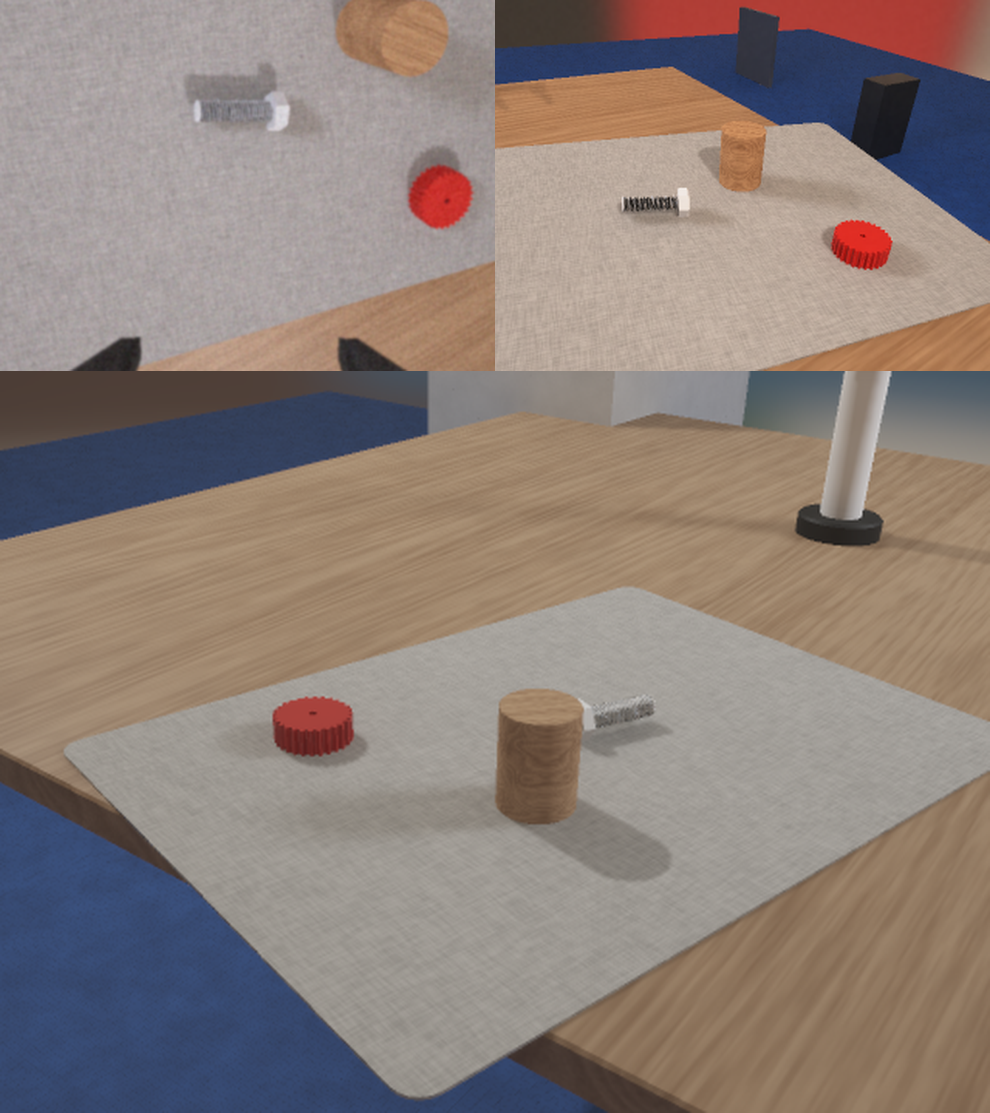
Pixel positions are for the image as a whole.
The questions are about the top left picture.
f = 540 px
Q1. Judging by depth only, is the gear located at x=440, y=197 nearer to the viewer than the bolt located at x=246, y=110?
Options: No | Yes
A1. No

Q2. Looking at this photo, what's the depth of the cylinder located at x=393, y=34?
Options: 13.0 in | 24.7 in
A2. 13.0 in

Q3. how far the spot at x=315, y=323 from the gear located at x=440, y=197
Options: 6.1 in | 3.4 in | 1.9 in
A3. 6.1 in

Q4. What depth does the camera see the spot at x=285, y=47 at?
Options: 15.0 in | 7.1 in
A4. 15.0 in

Q5. Please estimate how far the spot at x=285, y=47 lies from the cylinder located at x=393, y=34.
Options: 2.2 in | 1.5 in | 1.0 in | 3.2 in
A5. 3.2 in

Q6. Report the depth value at the spot at x=210, y=303.
Options: 8.5 in | 17.5 in
A6. 17.5 in

Q7. I'd like the distance from the camera to the spot at x=253, y=287.
Options: 28.1 in | 17.8 in
A7. 17.8 in

